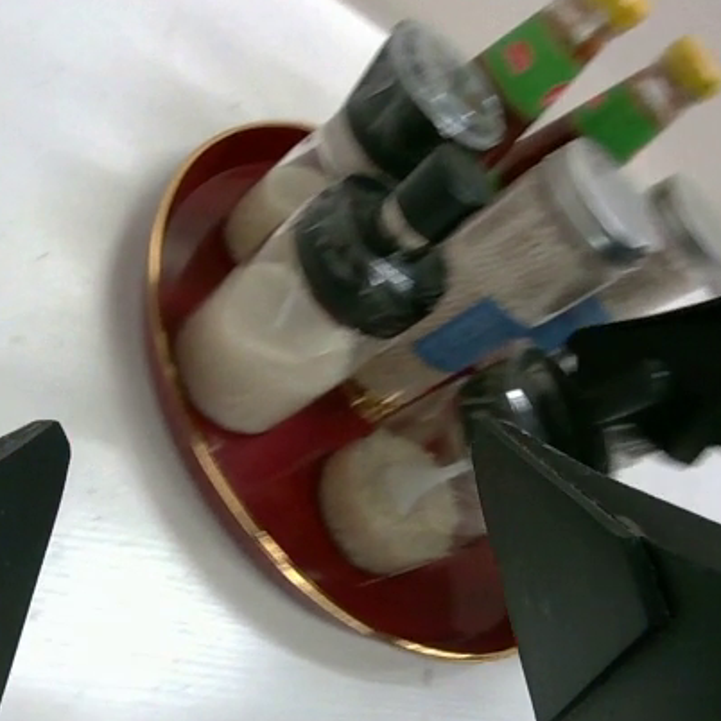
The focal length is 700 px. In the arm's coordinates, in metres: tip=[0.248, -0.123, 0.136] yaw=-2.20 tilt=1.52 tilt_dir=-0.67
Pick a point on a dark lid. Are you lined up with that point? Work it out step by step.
Dark lid: pixel (377, 295)
Spot straight below the gripper: (48, 586)
Offset right in the image ~ 0.052 m
Offset up in the image ~ 0.078 m
Image right, in the arm's axes = (cos(yaw), sin(yaw)) = (cos(-2.20), sin(-2.20)) = (-0.589, -0.808)
Image up, in the arm's axes = (-sin(yaw), cos(yaw)) = (0.808, -0.589)
Move = offset right * image right + offset up * image up = 0.052 * (-0.589, -0.808) + 0.078 * (0.808, -0.589) = (0.032, -0.088) m
Target = tip + move = (0.248, -0.123) + (0.032, -0.088) = (0.280, -0.211) m
Length of the move = sqrt(0.032**2 + (-0.088)**2) = 0.094 m
Lined up (within 0.02 m)? 0.094 >= 0.02, so no
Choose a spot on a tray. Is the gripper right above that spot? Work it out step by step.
Tray: pixel (443, 608)
Spot straight below the gripper: (48, 586)
Offset right in the image ~ 0.186 m
Offset up in the image ~ 0.024 m (measured in the arm's xy plane; from this camera angle, the point appears below the landing spot)
Image right, in the arm's axes = (cos(yaw), sin(yaw)) = (cos(-2.20), sin(-2.20)) = (-0.589, -0.808)
Image up, in the arm's axes = (-sin(yaw), cos(yaw)) = (0.808, -0.589)
Move = offset right * image right + offset up * image up = 0.186 * (-0.589, -0.808) + 0.024 * (0.808, -0.589) = (-0.090, -0.164) m
Target = tip + move = (0.248, -0.123) + (-0.090, -0.164) = (0.158, -0.287) m
Length of the move = sqrt((-0.090)**2 + (-0.164)**2) = 0.187 m
Lined up (within 0.02 m)? 0.187 >= 0.02, so no
